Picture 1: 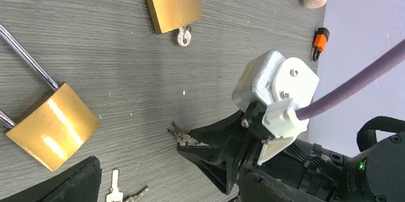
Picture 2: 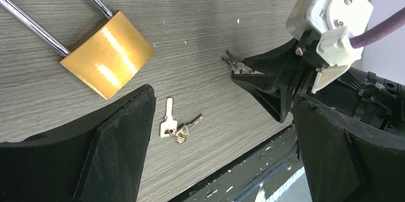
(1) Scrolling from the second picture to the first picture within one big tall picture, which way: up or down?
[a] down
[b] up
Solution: b
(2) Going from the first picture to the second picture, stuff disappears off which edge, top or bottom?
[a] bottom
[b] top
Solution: b
